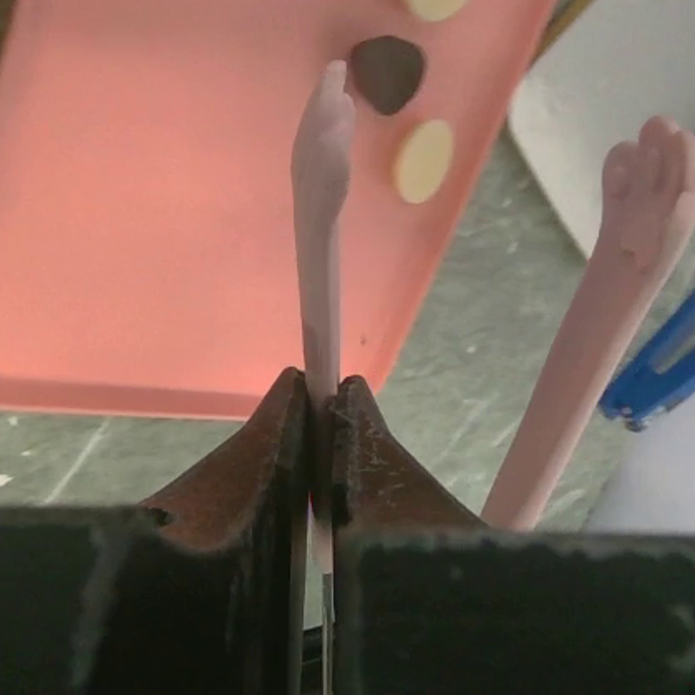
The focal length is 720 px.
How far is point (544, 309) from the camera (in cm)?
47.1
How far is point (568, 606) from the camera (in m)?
0.03
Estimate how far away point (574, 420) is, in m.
0.13
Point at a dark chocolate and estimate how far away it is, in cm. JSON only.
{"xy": [387, 70], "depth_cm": 29.8}
